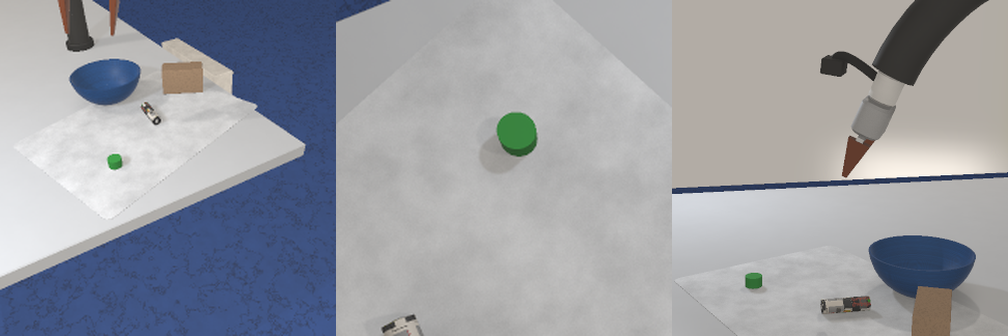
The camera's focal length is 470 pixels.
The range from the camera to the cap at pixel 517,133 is 33.7 cm.
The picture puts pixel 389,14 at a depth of 39.2 cm.
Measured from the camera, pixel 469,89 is 36.9 cm away.
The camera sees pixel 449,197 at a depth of 34.8 cm.
